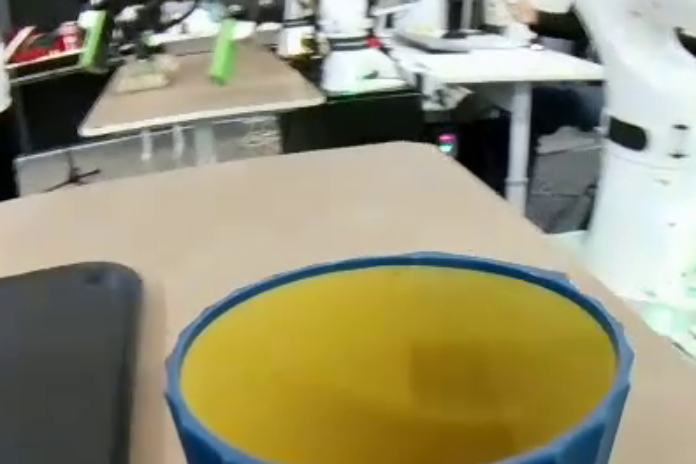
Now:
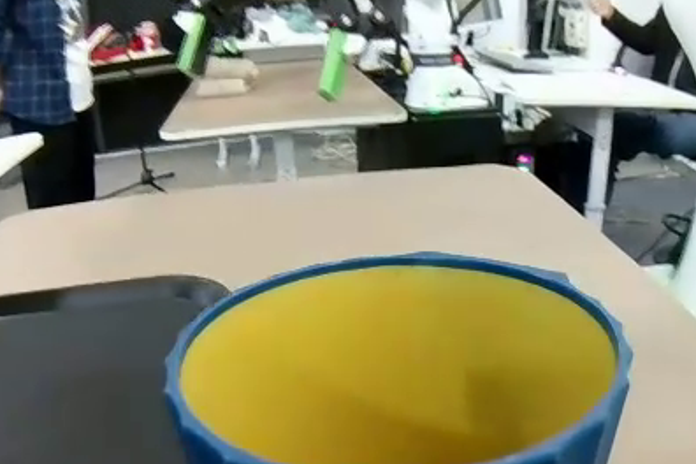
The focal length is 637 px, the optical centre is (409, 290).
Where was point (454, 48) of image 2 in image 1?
[369, 31]
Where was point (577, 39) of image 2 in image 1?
[498, 18]
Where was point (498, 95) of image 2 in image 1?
[417, 75]
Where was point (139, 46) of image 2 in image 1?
[61, 46]
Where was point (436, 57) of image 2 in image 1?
[352, 40]
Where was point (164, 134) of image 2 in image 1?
[85, 131]
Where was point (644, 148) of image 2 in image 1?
[566, 122]
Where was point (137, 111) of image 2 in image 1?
[61, 110]
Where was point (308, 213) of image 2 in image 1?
[219, 197]
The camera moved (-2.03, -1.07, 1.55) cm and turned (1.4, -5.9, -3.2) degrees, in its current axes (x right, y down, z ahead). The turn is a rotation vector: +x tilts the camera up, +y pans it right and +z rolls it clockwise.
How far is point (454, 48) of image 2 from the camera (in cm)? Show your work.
Same point in image 1: (369, 31)
Lens distortion: too large to triangulate
Depth: about 163.8 cm
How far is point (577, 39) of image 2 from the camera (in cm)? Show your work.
Same point in image 1: (498, 18)
Lens distortion: too large to triangulate
Depth: about 468.5 cm
